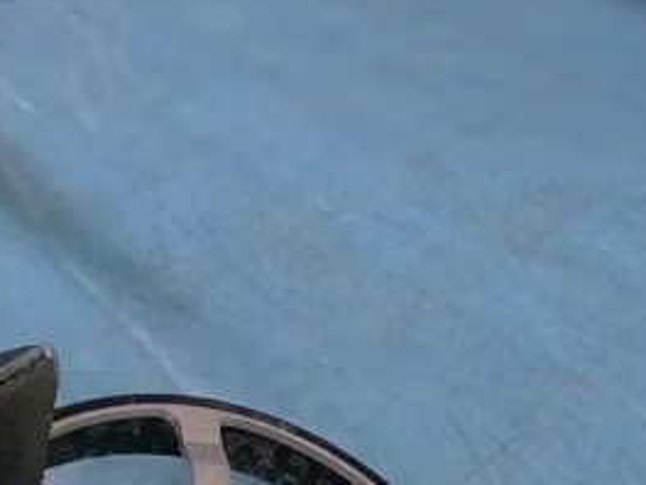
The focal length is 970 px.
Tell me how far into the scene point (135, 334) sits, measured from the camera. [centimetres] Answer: 19.8 centimetres
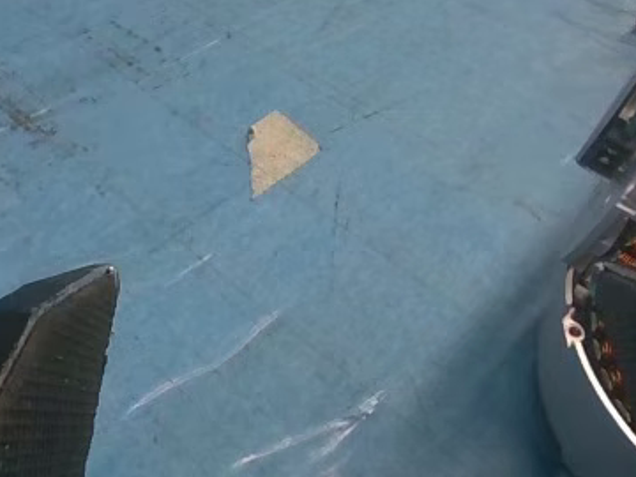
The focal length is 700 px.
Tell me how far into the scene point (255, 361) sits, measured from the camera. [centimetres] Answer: 16.7 centimetres
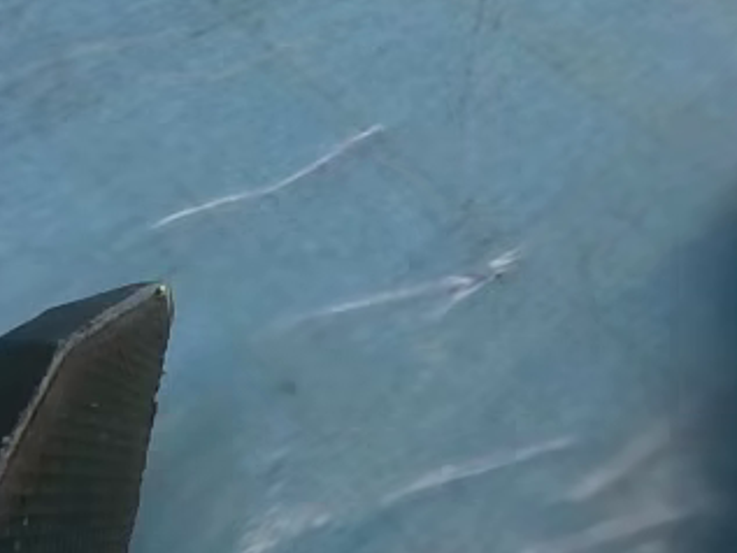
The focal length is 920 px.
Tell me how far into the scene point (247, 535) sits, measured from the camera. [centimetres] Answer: 10.8 centimetres
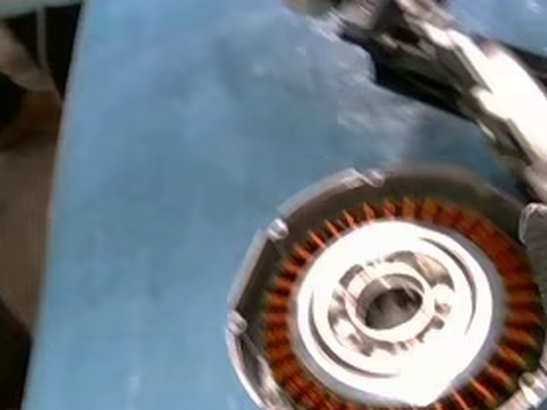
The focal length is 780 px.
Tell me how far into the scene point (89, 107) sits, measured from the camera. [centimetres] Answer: 38.2 centimetres
